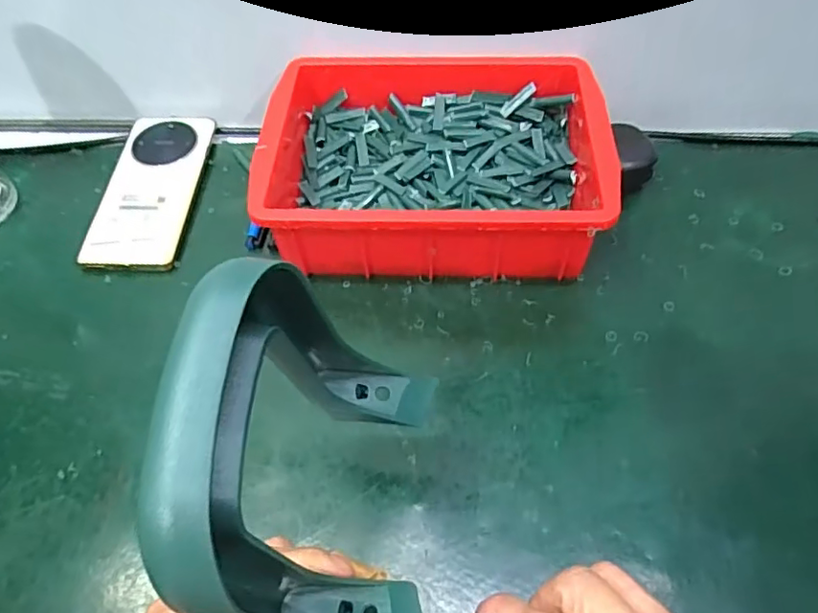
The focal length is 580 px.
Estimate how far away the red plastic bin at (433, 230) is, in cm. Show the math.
Opposite edges: (249, 167), (619, 167)
Real span across the view ≈ 28.6 cm
Apparent span = 619 - 249 = 370 px
Depth = focal length × real span / apparent span = 580 × 28.6 / 370 = 44.8 cm
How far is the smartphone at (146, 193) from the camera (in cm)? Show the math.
Opposite edges: (170, 118), (122, 268)
Real span across the view ≈ 13.1 cm
Apparent span = √((170 - 122)² + (268 - 118)²) = 157 px
Depth = focal length × real span / apparent span = 580 × 13.1 / 157 = 48.4 cm
